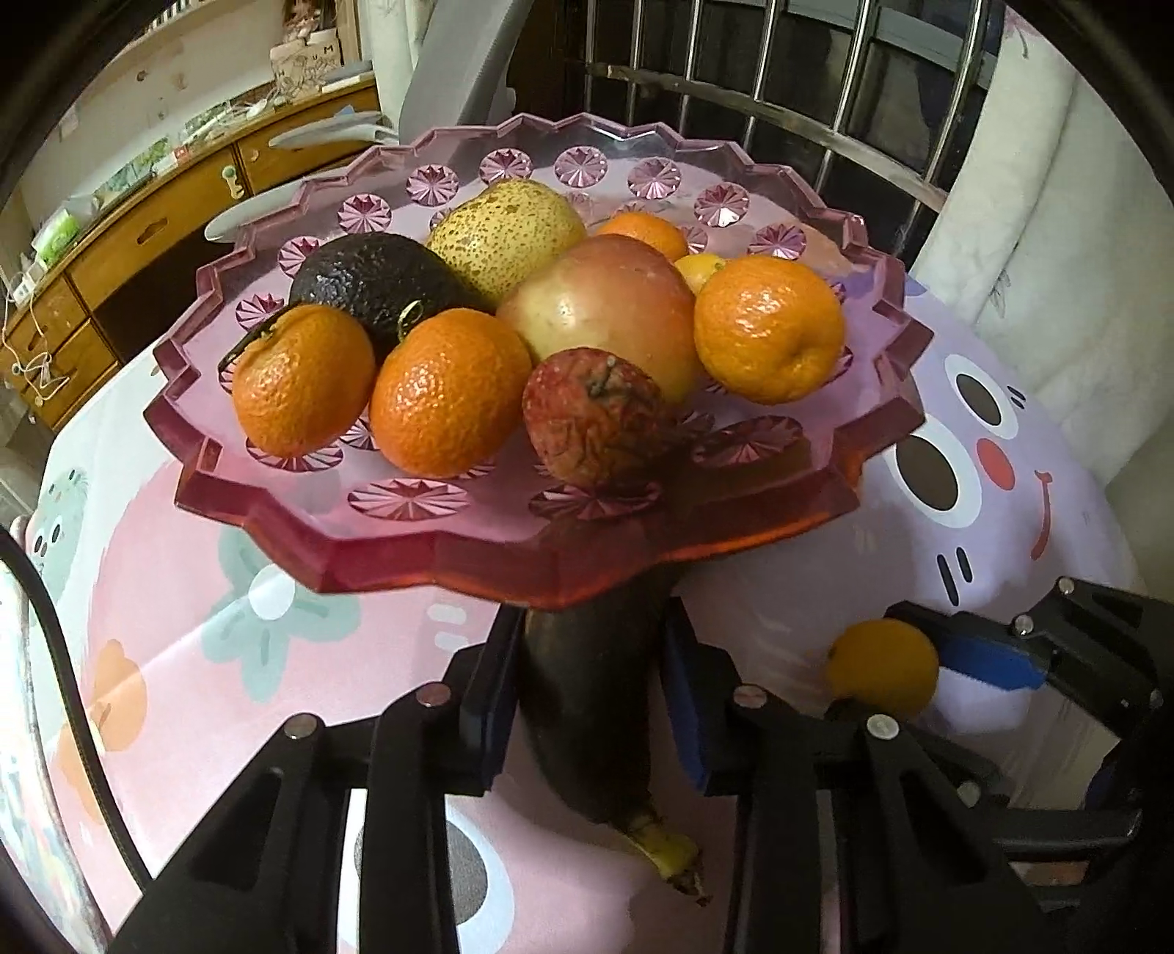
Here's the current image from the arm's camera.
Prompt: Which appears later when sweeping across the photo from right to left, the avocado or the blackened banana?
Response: The avocado.

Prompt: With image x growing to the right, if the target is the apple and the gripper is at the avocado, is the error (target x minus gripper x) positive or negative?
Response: Positive.

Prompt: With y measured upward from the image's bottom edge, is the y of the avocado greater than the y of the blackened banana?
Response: Yes.

